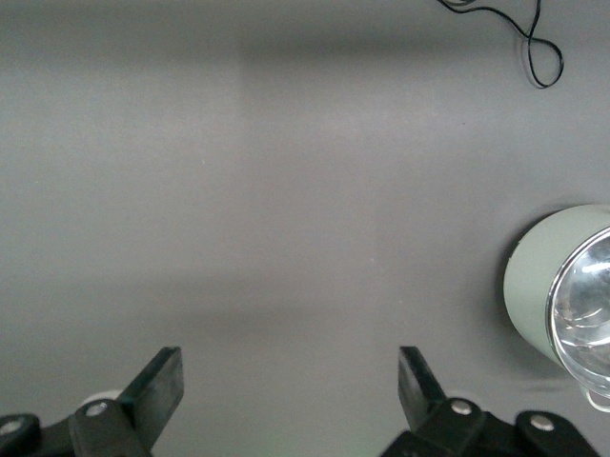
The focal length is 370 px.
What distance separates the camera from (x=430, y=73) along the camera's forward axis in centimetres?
54.6

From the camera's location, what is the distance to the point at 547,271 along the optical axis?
0.48m

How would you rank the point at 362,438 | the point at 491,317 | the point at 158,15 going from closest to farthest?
the point at 158,15 < the point at 491,317 < the point at 362,438

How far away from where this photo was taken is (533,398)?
24.61 inches

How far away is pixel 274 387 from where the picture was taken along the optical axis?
2.072 ft

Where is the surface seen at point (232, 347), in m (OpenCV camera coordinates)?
(-0.127, 0.198, 0.621)

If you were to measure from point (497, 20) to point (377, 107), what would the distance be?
0.21m

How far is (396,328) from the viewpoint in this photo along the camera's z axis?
0.61 metres

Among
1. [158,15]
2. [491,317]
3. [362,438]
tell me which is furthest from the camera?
[362,438]

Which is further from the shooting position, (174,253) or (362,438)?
(362,438)

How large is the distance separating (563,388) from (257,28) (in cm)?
76.8

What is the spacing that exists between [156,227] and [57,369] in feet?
1.04

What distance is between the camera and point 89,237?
59.8 centimetres

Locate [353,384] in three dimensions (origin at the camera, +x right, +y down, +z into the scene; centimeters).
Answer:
(7.8, 26.4, 62.8)

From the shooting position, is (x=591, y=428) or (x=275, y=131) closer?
(x=275, y=131)

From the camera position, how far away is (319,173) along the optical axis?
0.57 meters

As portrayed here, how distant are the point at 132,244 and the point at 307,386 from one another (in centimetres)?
37.6

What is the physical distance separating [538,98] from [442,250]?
26.9 cm

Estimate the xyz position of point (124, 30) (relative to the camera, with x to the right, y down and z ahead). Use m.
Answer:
(-0.274, -0.298, 0.547)

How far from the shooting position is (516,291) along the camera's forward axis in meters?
0.55

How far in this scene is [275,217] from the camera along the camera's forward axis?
58.5cm

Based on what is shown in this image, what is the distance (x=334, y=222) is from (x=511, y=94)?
0.33 m

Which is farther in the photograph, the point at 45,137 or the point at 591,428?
the point at 591,428
